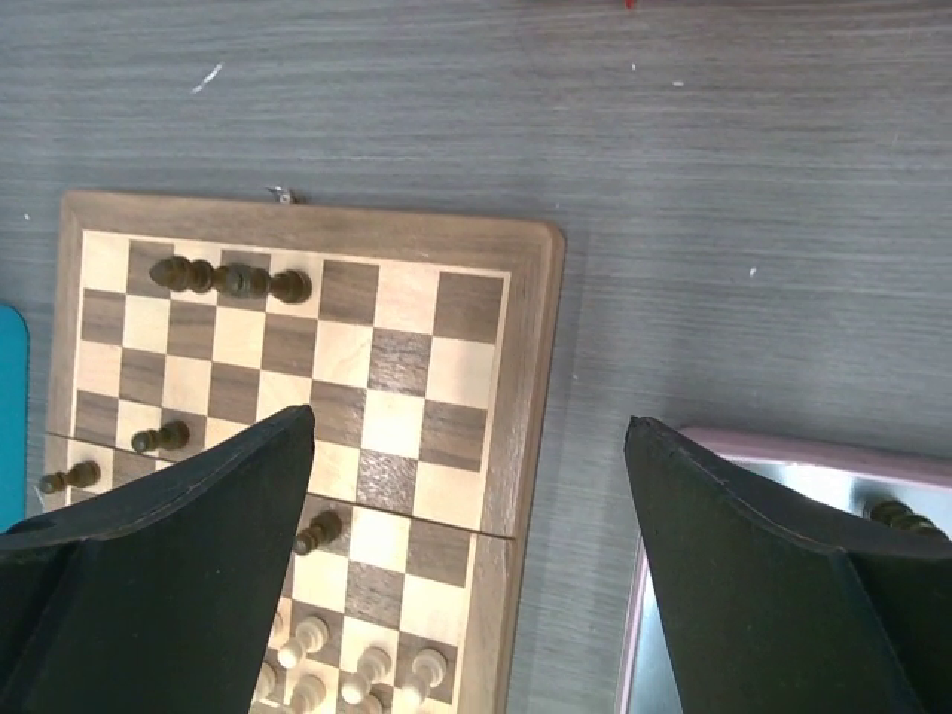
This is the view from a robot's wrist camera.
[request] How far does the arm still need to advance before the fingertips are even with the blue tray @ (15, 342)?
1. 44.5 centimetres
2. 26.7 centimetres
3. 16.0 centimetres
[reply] 3
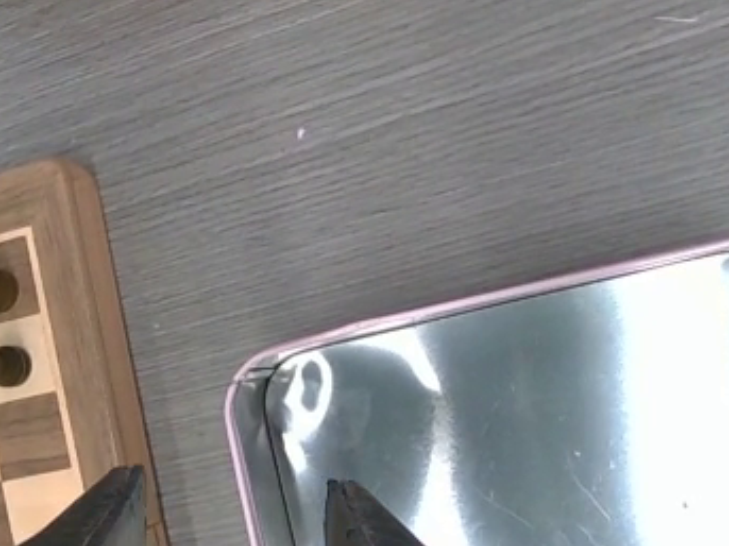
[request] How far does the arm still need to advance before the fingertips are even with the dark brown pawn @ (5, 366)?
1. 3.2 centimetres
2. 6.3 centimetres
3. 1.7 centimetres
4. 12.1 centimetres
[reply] 4
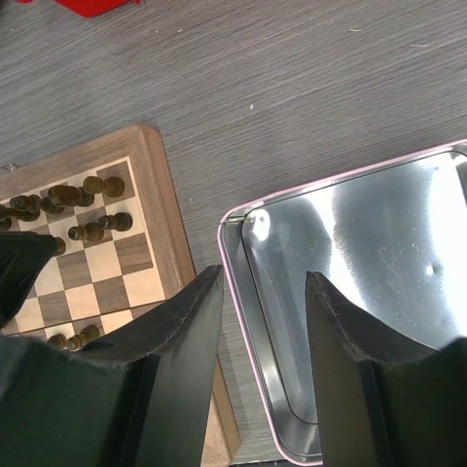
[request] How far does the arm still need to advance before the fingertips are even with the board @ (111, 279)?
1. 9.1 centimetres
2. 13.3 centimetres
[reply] 1
